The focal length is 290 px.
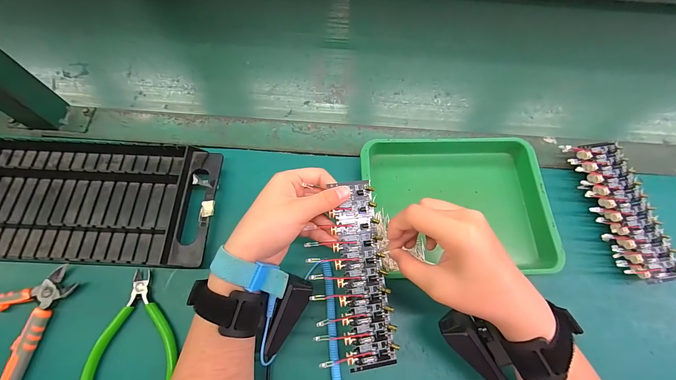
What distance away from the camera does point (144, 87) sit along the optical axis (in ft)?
1.34

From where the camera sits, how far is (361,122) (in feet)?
1.34

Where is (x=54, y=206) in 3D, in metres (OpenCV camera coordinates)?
(-0.327, 0.019, 0.333)

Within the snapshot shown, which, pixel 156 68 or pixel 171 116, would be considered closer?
pixel 171 116

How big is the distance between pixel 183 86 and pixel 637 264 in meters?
0.60

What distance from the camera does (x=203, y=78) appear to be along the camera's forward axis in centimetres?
42.4

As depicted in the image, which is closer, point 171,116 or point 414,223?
point 414,223

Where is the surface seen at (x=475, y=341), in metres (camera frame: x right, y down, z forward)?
(0.115, 0.127, 0.241)

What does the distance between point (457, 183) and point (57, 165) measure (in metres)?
0.49

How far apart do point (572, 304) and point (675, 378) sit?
0.348 ft

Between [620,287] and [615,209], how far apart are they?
0.287 ft

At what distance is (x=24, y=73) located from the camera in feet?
1.06

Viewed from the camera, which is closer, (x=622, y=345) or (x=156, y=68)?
(x=622, y=345)

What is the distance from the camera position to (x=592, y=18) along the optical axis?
0.54m

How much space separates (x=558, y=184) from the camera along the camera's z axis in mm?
366

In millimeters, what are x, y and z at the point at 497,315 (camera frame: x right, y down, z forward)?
(114, 90, 206)

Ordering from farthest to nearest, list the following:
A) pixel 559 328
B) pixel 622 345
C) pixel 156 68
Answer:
pixel 156 68
pixel 622 345
pixel 559 328

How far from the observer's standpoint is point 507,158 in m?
0.37

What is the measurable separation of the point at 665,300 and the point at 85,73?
789 millimetres

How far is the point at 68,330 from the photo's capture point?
30.1 centimetres

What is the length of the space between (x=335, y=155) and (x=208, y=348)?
245 mm

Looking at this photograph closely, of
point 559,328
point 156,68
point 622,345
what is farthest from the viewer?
point 156,68

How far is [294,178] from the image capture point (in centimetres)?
26.1
